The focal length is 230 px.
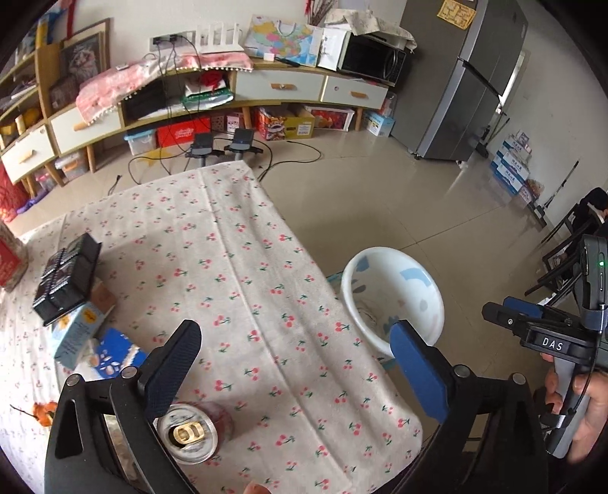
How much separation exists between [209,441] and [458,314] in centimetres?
91.4

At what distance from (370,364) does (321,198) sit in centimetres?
75.9

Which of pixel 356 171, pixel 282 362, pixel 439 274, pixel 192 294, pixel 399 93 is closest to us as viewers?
pixel 282 362

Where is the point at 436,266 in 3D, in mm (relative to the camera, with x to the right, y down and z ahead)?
(574, 44, 835)

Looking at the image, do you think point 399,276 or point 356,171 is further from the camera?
point 356,171

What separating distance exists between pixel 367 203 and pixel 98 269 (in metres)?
0.961

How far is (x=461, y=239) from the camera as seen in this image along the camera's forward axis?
985mm

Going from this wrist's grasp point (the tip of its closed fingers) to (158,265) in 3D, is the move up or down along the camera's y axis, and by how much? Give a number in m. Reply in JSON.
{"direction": "up", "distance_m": 0.023}

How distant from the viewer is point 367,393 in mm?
231

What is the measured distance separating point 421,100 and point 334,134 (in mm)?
689

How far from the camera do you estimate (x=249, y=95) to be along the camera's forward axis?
92.2 centimetres

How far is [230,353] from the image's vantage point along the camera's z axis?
0.232 m

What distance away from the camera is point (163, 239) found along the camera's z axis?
297 mm

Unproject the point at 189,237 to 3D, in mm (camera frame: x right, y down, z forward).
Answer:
(-155, -27, 308)

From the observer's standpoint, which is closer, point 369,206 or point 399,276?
point 399,276

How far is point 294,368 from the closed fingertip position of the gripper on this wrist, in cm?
13.6

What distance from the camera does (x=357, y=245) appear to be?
80.6 centimetres

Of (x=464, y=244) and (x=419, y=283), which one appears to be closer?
(x=419, y=283)

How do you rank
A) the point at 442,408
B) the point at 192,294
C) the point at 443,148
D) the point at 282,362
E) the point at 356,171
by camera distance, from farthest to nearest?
the point at 443,148, the point at 356,171, the point at 192,294, the point at 282,362, the point at 442,408

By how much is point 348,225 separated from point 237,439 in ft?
2.575

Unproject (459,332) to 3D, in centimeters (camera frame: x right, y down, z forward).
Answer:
(60.3, 28.3, 67.6)

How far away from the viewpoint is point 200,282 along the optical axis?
0.273 metres

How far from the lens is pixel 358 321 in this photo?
0.285 meters

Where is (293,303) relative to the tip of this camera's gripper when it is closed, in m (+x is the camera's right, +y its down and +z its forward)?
(-0.004, 0.023, 0.154)

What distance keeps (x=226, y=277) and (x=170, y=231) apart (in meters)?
0.118

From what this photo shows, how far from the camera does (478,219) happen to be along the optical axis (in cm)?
116.9

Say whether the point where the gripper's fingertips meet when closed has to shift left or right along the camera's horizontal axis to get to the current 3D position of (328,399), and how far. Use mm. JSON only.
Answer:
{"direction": "right", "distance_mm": 34}
